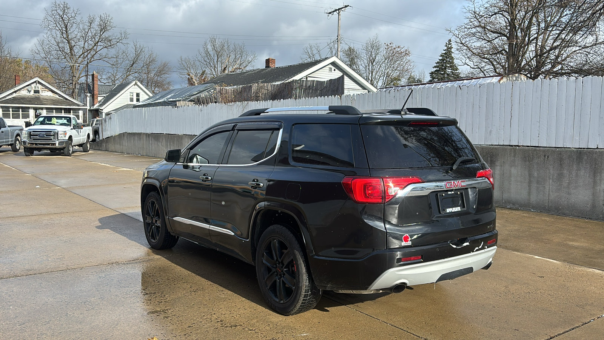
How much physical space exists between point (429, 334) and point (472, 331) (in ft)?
1.15

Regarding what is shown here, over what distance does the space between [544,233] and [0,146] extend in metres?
26.4

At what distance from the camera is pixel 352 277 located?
3852 millimetres

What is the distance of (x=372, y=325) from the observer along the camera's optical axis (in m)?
4.13

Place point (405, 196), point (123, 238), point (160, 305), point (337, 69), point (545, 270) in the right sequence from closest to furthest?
1. point (405, 196)
2. point (160, 305)
3. point (545, 270)
4. point (123, 238)
5. point (337, 69)

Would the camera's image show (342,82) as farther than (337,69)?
No

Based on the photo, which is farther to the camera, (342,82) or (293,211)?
(342,82)

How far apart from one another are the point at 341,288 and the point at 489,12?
26900 mm

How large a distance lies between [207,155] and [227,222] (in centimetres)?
95

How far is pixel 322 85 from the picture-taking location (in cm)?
1462

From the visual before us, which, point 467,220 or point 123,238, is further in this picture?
point 123,238

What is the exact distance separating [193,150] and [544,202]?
20.3 feet

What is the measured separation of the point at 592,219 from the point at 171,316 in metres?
6.91

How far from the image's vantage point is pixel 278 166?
4500mm

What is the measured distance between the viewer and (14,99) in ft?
170

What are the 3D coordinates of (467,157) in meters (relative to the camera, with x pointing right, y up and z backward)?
(1.42, 0.11, -4.39)

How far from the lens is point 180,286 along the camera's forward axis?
5.09 m

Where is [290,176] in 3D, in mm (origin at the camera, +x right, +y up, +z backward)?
(-99, -55, -4277)

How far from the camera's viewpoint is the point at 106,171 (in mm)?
16672

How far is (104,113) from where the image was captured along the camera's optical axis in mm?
55688

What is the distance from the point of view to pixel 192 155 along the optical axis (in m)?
5.85

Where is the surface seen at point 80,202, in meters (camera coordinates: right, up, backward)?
(-4.46, -0.65, -10.30)

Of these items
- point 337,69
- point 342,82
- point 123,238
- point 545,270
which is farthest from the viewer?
point 337,69
